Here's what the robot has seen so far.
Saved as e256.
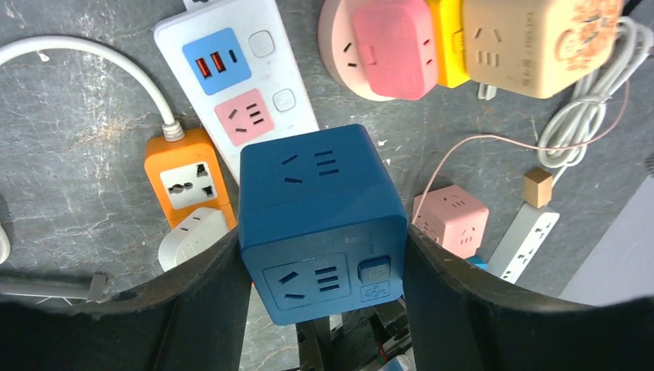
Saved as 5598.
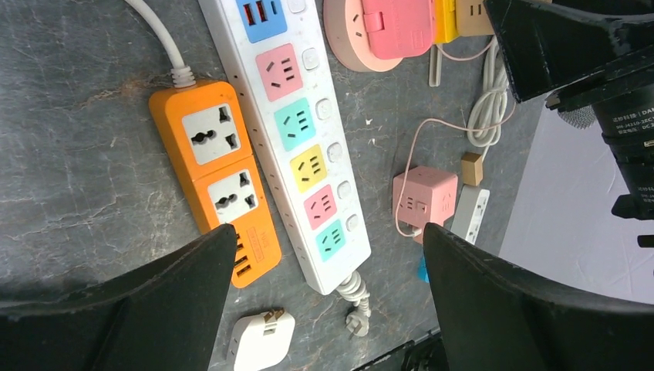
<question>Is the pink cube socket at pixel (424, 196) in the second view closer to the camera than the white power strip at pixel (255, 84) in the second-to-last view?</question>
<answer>no</answer>
